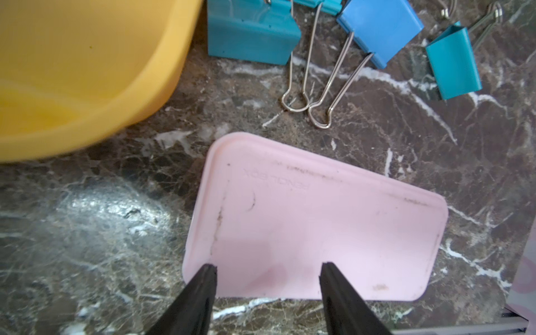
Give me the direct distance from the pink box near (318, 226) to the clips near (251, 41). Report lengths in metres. ~0.110 m
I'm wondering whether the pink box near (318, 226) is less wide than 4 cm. No.
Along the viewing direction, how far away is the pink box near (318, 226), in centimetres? Maybe 11.9 cm.
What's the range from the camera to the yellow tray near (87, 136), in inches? It's roughly 1.9 in from the lens.
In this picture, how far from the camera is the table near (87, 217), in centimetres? Roughly 10.8 cm.
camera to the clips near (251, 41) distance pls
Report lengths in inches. I'd say 4.1 in.
